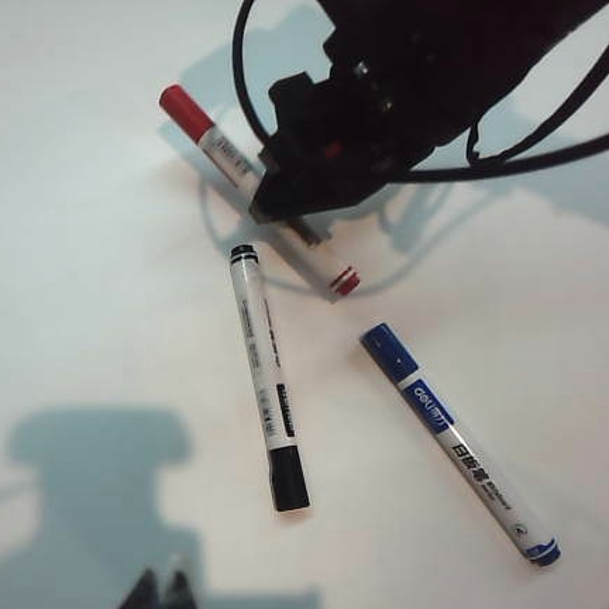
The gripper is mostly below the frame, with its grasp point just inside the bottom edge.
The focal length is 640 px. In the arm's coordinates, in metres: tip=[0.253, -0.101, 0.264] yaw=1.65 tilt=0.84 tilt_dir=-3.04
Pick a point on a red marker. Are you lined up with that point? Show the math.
Red marker: pixel (202, 136)
Spot straight below the gripper: (213, 570)
Offset right in the image: about -0.011 m
Offset up in the image: about 0.218 m
Image right, in the arm's axes = (cos(yaw), sin(yaw)) = (cos(1.65), sin(1.65)) = (-0.079, 0.997)
Image up, in the arm's axes = (-sin(yaw), cos(yaw)) = (-0.997, -0.079)
Move = offset right * image right + offset up * image up = -0.011 * (-0.079, 0.997) + 0.218 * (-0.997, -0.079) = (-0.216, -0.028) m
Goal = tip + move = (0.253, -0.101) + (-0.216, -0.028) = (0.037, -0.129) m
Length of the move = sqrt((-0.216)^2 + (-0.028)^2) = 0.218 m
Lined up (within 0.02 m)? 0.218 >= 0.02, so no
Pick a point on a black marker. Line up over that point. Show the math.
Black marker: pixel (264, 374)
Spot straight below the gripper: (213, 570)
Offset right in the image: about 0.025 m
Offset up in the image: about 0.099 m
Image right, in the arm's axes = (cos(yaw), sin(yaw)) = (cos(1.65), sin(1.65)) = (-0.079, 0.997)
Image up, in the arm's axes = (-sin(yaw), cos(yaw)) = (-0.997, -0.079)
Move = offset right * image right + offset up * image up = 0.025 * (-0.079, 0.997) + 0.099 * (-0.997, -0.079) = (-0.101, 0.017) m
Goal = tip + move = (0.253, -0.101) + (-0.101, 0.017) = (0.152, -0.084) m
Length of the move = sqrt((-0.101)^2 + 0.017^2) = 0.102 m
Lined up already (within 0.02 m)? 0.102 >= 0.02, so no
